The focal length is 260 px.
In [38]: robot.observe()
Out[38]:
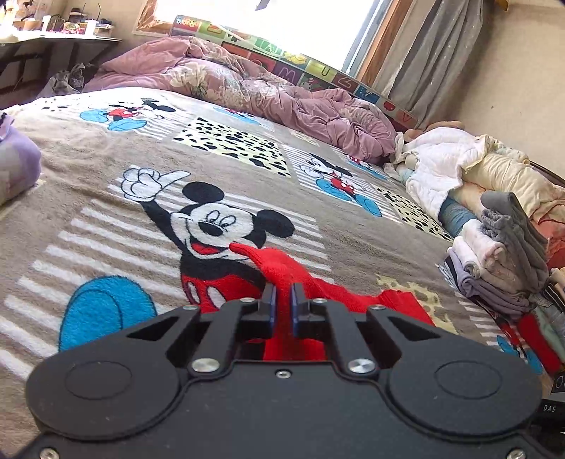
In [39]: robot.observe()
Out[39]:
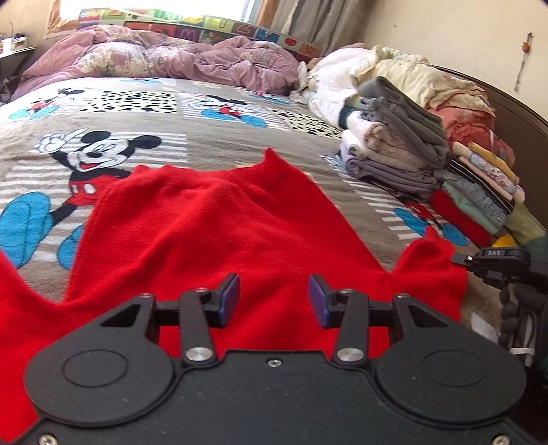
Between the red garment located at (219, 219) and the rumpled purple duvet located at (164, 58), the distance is 49 inches.
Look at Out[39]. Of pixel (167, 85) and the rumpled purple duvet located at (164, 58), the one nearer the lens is pixel (167, 85).
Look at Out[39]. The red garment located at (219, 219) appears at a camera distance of 10 inches.
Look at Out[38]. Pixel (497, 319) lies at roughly 17 inches from the camera.
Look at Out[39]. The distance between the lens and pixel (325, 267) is 10 inches.
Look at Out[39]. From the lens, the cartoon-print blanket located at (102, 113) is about 19 inches away.
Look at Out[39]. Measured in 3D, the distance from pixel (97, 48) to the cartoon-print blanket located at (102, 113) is 35 inches.
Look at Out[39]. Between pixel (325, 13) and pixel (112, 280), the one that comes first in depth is pixel (112, 280).
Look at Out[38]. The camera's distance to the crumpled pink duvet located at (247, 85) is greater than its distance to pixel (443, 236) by 16 inches.
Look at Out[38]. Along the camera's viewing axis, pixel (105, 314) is 6 inches out.
